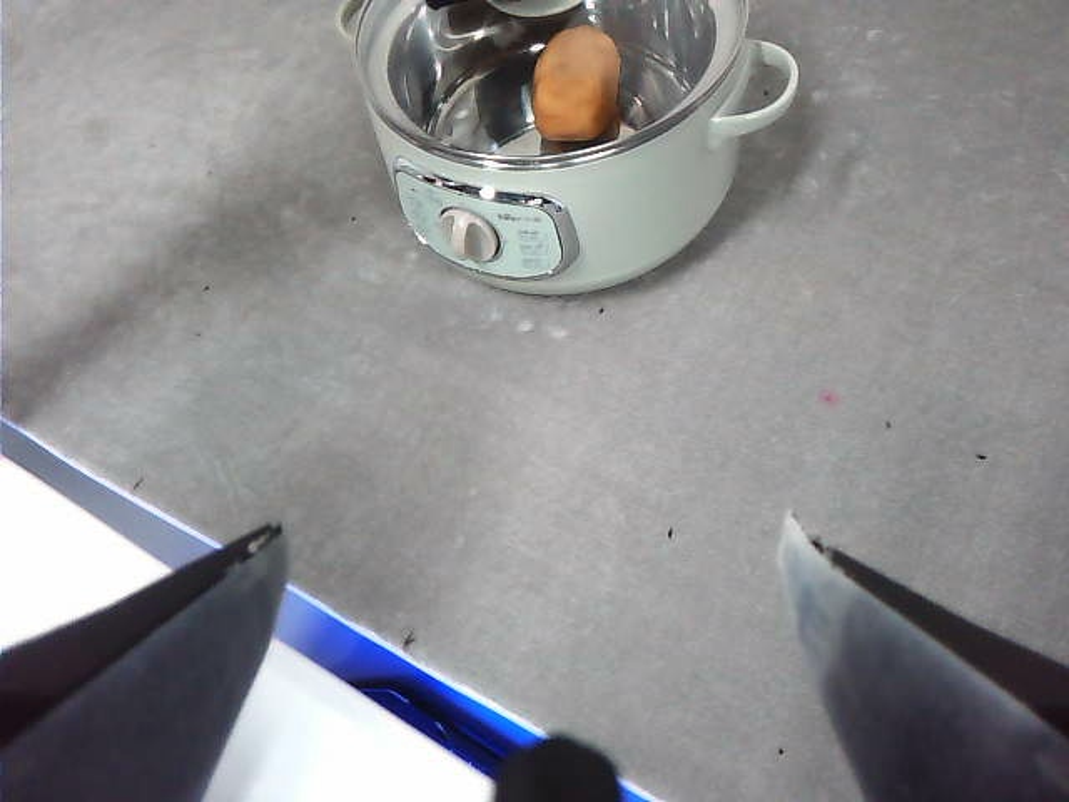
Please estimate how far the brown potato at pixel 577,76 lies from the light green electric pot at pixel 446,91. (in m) Close to 0.108 m.
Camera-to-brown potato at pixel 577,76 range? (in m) The brown potato at pixel 577,76 sits about 0.488 m away.
